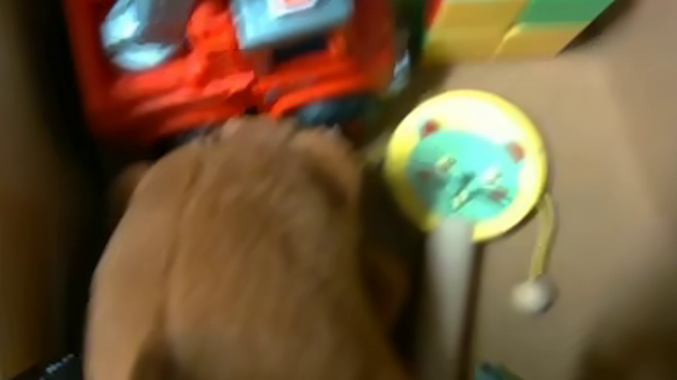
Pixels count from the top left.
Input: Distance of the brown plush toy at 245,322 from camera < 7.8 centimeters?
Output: No
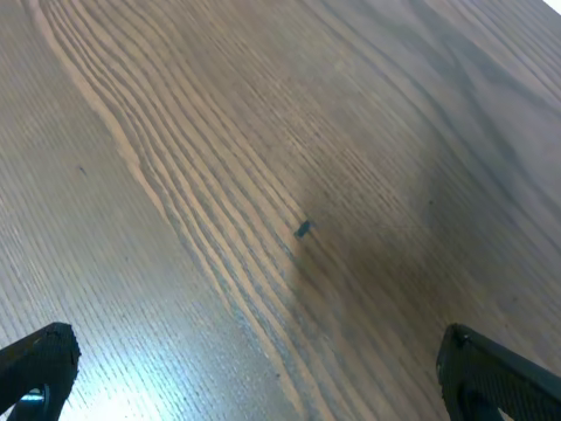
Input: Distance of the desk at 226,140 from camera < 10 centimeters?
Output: No
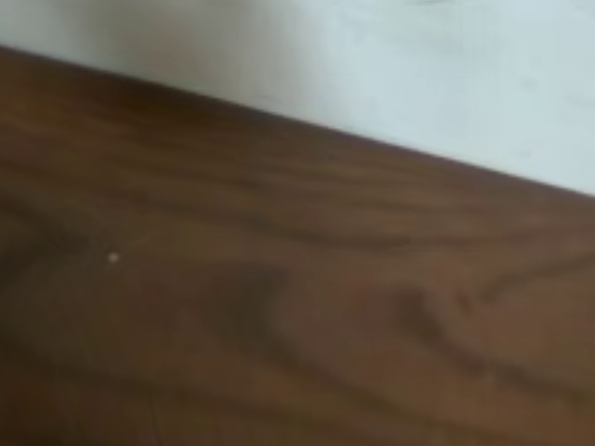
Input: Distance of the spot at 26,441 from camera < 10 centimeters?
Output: No
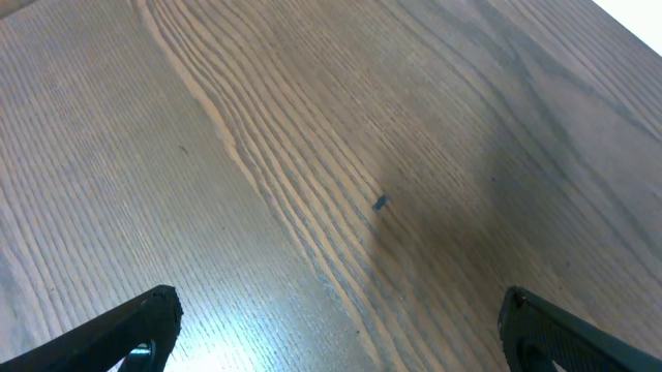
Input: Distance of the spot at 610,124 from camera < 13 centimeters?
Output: No
